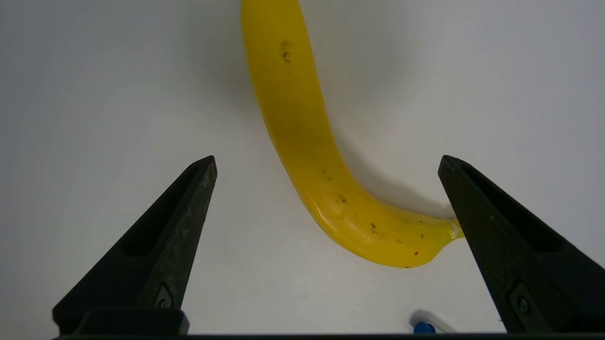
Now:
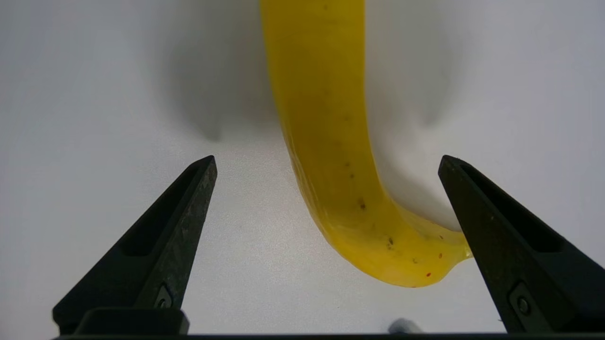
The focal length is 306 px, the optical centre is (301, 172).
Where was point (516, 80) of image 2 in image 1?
[456, 89]
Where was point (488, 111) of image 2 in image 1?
[440, 116]
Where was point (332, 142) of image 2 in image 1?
[310, 156]
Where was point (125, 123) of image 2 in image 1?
[172, 172]
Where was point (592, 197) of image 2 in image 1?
[562, 171]
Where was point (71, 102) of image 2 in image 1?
[136, 163]
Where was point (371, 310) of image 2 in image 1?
[388, 303]
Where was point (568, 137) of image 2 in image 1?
[518, 125]
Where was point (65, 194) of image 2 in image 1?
hidden
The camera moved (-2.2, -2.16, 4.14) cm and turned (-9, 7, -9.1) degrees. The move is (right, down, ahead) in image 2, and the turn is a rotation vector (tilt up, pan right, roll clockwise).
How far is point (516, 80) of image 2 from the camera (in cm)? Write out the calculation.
Same point in image 1: (456, 89)
Lens distortion: small
With the camera's turn undone = (456, 89) rotated by (9, -7, 9.1) degrees = (432, 64)
Parallax in x = 432 - 516 = -84 px
Pixels from centre = 432 - 301 = 131 px
Depth = (focal length · move right - pixels from centre · move ahead) / parallax = (306 · (-2.2) - 131 · 4.14) / (-84) = (-673.2 - 542.34) / (-84) = -1215.54 / (-84) = 14.5 cm
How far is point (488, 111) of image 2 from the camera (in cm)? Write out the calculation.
Same point in image 1: (440, 116)
Lens distortion: small
With the camera's turn undone = (440, 116) rotated by (9, -7, 9.1) degrees = (412, 89)
Parallax in x = 412 - 488 = -76 px
Pixels from centre = 412 - 301 = 111 px
Depth = (focal length · move right - pixels from centre · move ahead) / parallax = (306 · (-2.2) - 111 · 4.14) / (-76) = (-673.2 - 459.54) / (-76) = -1132.74 / (-76) = 14.9 cm
